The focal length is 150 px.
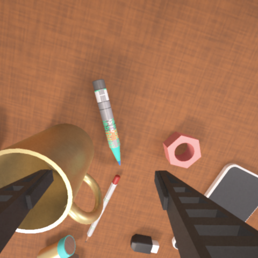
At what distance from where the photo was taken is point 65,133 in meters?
0.15

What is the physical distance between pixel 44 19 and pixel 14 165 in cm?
16.2

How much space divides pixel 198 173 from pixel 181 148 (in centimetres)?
4.7

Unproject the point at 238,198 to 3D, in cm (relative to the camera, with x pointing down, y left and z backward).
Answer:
(10.0, -15.7, -21.7)

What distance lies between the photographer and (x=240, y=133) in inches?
7.98

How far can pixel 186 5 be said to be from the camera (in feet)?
0.54

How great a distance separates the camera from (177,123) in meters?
0.20

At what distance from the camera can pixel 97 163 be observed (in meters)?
0.20

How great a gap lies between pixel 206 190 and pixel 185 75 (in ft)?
0.55

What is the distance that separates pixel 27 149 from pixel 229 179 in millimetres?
244

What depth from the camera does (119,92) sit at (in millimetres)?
183

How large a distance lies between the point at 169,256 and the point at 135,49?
0.32 m

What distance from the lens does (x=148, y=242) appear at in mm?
224

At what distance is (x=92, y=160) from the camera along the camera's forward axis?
7.96 inches

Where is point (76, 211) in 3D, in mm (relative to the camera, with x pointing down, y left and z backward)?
(73, 46, -129)

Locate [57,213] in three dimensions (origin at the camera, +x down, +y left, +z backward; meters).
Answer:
(0.074, 0.063, -0.127)

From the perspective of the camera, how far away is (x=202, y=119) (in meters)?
0.20

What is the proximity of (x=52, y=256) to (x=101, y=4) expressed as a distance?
0.33m
